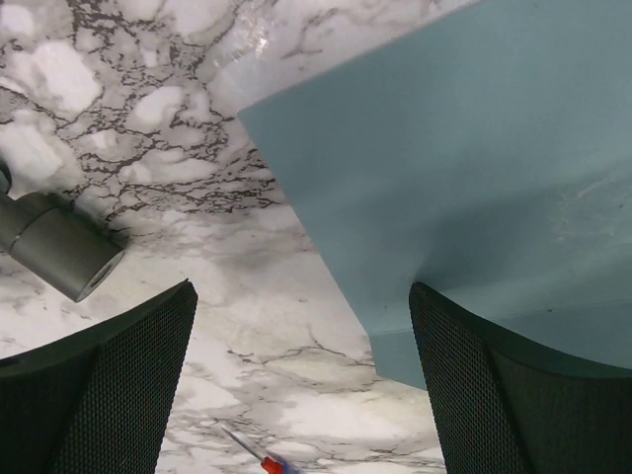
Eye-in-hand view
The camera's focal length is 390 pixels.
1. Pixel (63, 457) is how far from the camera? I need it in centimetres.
7.3 centimetres.
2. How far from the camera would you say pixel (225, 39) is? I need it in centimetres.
10.7 centimetres.
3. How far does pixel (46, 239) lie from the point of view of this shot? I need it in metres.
0.145 metres.
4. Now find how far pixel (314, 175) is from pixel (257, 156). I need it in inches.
0.8 inches.
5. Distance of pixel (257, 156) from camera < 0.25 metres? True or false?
True.
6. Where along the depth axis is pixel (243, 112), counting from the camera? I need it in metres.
0.120 metres.
